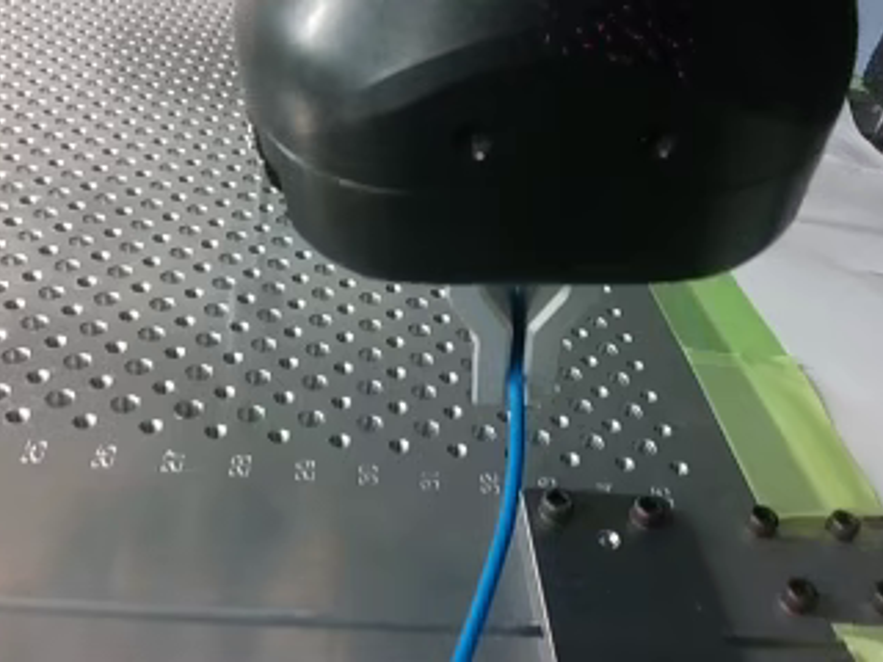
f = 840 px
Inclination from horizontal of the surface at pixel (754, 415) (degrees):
0
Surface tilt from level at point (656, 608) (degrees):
2
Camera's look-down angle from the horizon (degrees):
34
